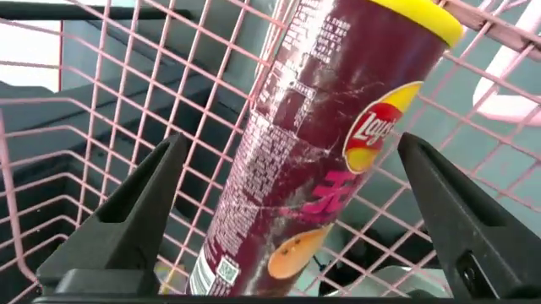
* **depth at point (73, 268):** 2.5 inches.
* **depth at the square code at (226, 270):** 6.2 inches.
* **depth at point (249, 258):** 5.8 inches.
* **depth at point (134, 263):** 3.0 inches.
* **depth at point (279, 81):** 4.8 inches.
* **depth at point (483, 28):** 5.8 inches.
